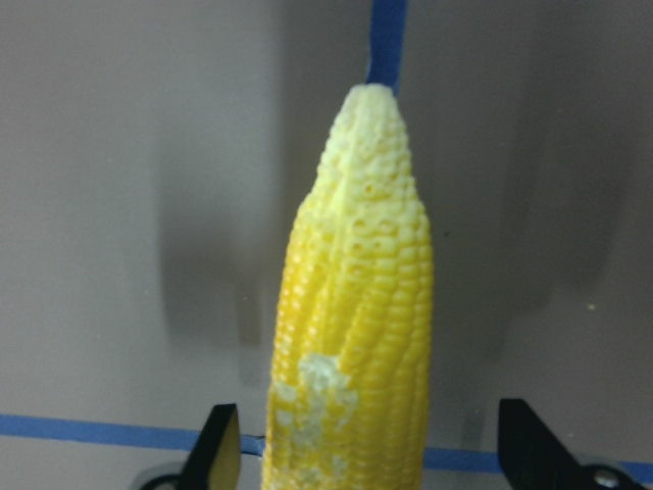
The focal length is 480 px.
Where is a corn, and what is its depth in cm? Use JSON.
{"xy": [348, 397], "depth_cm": 11.9}
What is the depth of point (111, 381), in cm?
17.3
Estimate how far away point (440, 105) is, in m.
0.141
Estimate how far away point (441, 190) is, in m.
0.150
